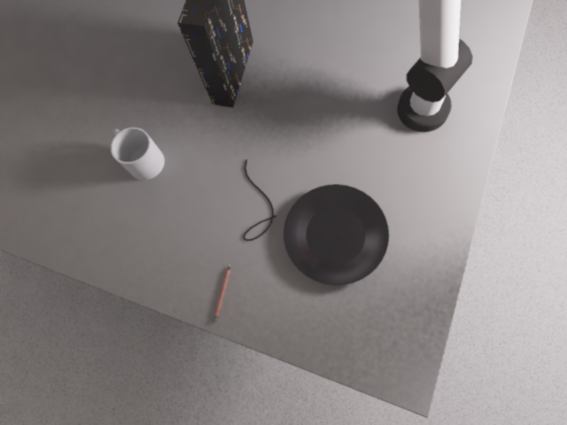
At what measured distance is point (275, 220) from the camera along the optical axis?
0.968m

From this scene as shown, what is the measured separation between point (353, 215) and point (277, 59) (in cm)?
44.8

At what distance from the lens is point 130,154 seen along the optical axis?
1.040 meters

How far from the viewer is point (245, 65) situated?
1.104m

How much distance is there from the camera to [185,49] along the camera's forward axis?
1.137m

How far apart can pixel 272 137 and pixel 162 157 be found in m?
0.260

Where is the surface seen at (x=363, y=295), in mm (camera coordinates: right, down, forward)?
(164, 169, 901)

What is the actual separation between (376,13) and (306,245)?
0.633 meters

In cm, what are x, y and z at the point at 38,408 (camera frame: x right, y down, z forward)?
(-82.4, 66.0, 148.5)

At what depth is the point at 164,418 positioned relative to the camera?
1442 mm

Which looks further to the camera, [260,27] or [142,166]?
[260,27]

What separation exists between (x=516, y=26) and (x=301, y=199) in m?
0.690

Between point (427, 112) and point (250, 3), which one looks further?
point (250, 3)

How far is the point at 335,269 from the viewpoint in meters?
0.915

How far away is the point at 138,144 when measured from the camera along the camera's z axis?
1.035 m

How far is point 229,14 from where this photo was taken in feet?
3.019

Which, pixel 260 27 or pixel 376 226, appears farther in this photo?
pixel 260 27

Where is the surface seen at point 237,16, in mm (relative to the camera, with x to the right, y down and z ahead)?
(-101, -434, 976)

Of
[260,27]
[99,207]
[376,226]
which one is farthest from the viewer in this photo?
[260,27]

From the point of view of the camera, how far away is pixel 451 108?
1020mm

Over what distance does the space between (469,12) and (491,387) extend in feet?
3.625

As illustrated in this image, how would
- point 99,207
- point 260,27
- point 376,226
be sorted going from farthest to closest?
point 260,27 → point 99,207 → point 376,226

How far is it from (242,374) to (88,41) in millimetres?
1105
